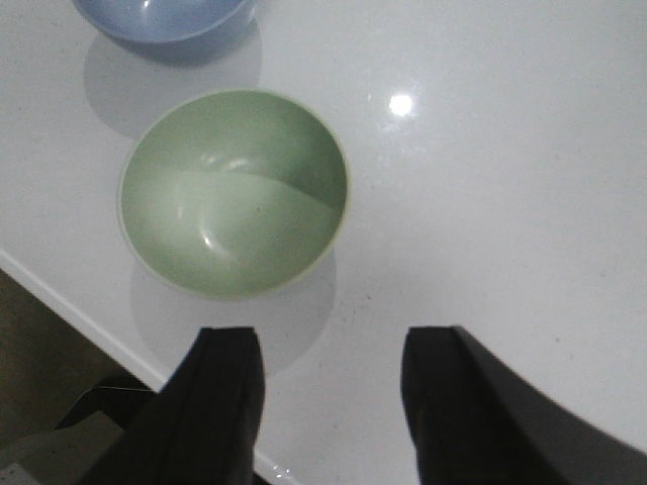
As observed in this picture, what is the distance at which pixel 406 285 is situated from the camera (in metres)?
0.327

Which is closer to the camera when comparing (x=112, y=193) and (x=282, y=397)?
(x=282, y=397)

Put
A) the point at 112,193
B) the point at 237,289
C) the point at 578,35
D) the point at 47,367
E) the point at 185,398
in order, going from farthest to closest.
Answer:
the point at 47,367
the point at 578,35
the point at 112,193
the point at 237,289
the point at 185,398

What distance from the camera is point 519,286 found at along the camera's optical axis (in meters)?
0.324

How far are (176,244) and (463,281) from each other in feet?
0.611

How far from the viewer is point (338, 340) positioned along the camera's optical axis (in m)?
0.318

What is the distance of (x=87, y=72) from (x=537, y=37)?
0.342 meters

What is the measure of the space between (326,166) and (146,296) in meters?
0.147

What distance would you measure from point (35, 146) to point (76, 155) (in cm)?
3.2

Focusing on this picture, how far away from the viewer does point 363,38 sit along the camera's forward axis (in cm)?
38.4

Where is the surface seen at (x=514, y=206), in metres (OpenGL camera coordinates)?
(0.132, 0.016, -0.340)

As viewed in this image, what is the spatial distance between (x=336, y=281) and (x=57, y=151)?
0.737ft

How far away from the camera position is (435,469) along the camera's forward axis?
0.082 metres

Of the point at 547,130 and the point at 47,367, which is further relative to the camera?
the point at 47,367

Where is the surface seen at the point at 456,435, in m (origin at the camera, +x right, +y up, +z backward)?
(0.022, -0.033, -0.080)

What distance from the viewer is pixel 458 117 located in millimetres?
361

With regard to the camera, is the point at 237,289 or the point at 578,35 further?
the point at 578,35

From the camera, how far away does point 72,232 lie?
347 millimetres

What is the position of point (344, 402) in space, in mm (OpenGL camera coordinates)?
(15, -106, -307)

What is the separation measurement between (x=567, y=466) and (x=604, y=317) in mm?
290

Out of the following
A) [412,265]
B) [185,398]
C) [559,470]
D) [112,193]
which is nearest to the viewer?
[559,470]

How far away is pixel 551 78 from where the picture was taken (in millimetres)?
367

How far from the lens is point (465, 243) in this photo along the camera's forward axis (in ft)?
1.094
